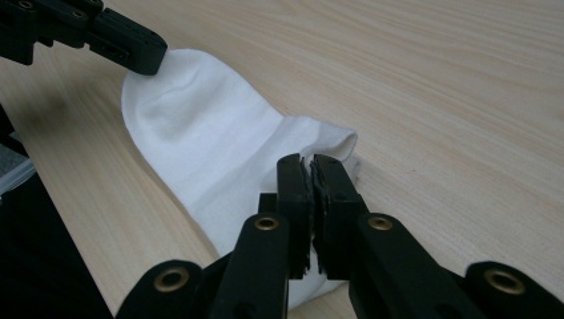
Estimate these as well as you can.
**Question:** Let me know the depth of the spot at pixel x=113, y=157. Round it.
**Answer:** 20 centimeters.

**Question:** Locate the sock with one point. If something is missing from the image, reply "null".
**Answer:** x=220, y=153

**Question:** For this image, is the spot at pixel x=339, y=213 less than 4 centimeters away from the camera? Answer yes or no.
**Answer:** No.

